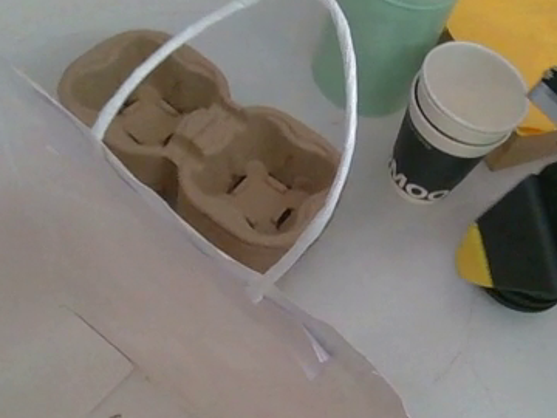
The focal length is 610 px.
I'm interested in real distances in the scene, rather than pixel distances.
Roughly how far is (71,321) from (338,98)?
0.308 metres

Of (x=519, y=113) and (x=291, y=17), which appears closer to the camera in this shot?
(x=519, y=113)

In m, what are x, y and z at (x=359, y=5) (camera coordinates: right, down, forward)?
(0.067, -0.165, 0.499)

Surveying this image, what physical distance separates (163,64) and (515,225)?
30.4 cm

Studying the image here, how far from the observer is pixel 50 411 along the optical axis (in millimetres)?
421

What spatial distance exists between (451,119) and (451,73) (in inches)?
1.70

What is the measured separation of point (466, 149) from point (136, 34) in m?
0.267

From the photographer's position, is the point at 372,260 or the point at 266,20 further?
the point at 266,20

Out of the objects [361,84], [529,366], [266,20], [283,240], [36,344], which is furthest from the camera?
[266,20]

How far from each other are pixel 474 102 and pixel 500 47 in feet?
0.683

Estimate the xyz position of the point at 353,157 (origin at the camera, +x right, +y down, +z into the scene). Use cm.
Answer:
(7.1, -4.8, 56.6)

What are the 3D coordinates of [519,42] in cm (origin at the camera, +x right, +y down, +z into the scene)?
(25.4, -17.6, 62.4)

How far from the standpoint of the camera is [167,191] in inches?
18.30

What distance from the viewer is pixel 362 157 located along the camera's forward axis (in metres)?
0.567

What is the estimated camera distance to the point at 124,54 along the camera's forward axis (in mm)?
480

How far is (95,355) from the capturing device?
0.443 metres

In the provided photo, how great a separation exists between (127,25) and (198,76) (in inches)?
6.44

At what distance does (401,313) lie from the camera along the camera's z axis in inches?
19.37

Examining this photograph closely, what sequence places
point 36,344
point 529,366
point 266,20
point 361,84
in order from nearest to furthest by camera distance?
point 36,344 → point 529,366 → point 361,84 → point 266,20

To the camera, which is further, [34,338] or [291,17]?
[291,17]

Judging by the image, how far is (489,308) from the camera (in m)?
0.505

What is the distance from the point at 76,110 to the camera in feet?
1.491

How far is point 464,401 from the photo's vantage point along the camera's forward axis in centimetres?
46.0
